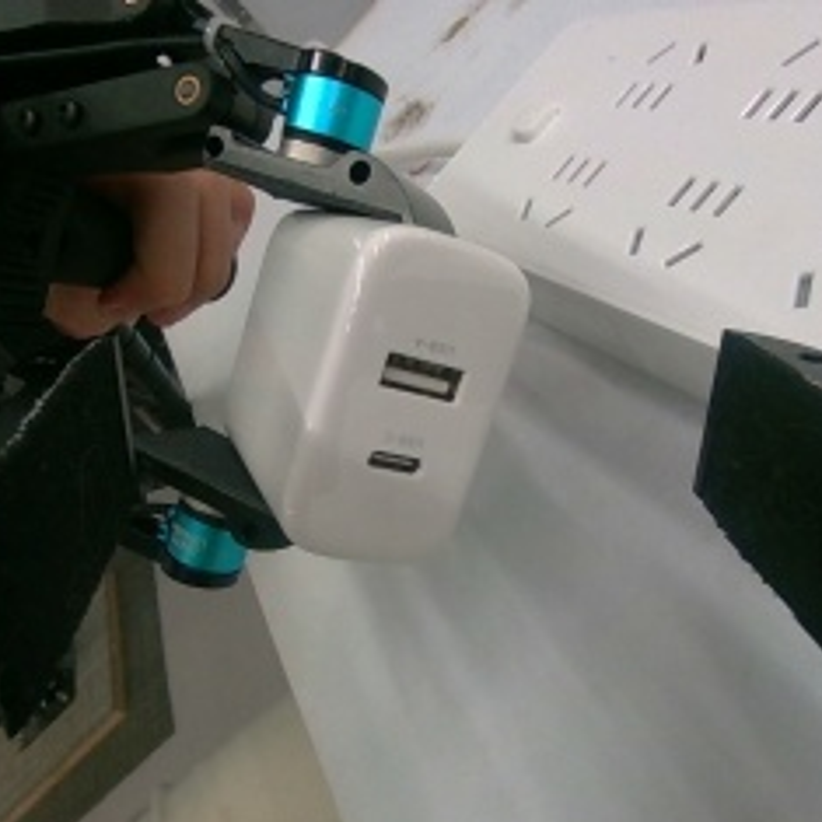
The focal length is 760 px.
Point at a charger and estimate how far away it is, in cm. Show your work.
Pixel: (376, 383)
Edge pixels: (318, 554), (413, 228)
Apparent size = √((413 − 318)² + (554 − 228)²) = 340 px
Actual size ≈ 4.8 cm
Depth = focal length × actual size / apparent size = 760 × 4.8 / 340 = 10.7 cm
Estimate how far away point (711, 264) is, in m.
0.148
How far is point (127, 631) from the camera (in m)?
1.551
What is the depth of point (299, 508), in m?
0.108
